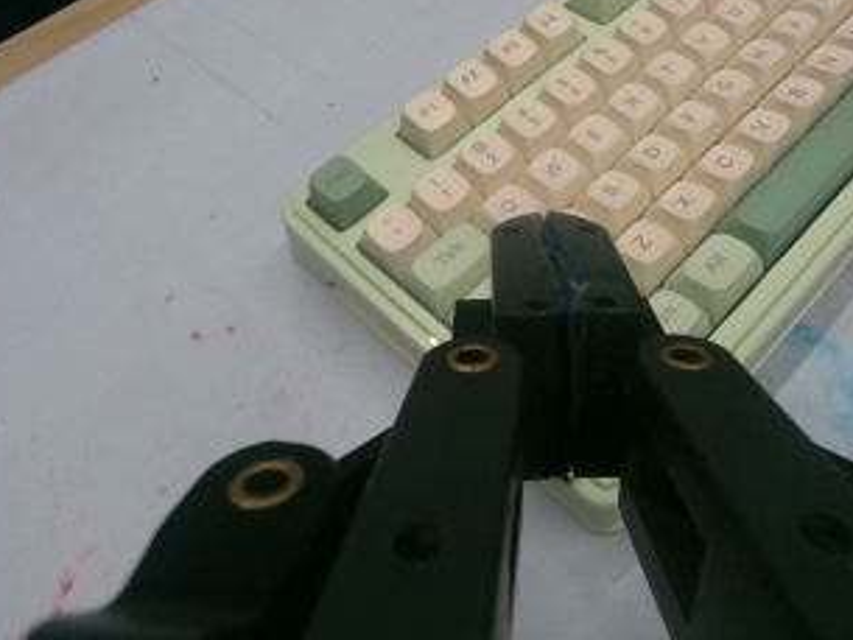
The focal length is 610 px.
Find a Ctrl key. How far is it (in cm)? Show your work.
Position in the image: (345, 197)
Opposite edges: (317, 169), (362, 214)
Apparent size = sqrt((362 - 317)**2 + (214 - 169)**2) = 64 px
Actual size ~ 2.0 cm
Depth = focal length * actual size / apparent size = 610 * 2.0 / 64 = 19.1 cm
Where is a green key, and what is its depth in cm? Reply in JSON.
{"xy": [776, 211], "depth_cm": 16.6}
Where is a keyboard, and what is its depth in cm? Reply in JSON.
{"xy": [720, 110], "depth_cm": 19.1}
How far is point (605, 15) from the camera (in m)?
0.221
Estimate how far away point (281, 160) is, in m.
0.253
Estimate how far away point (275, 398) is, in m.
0.191
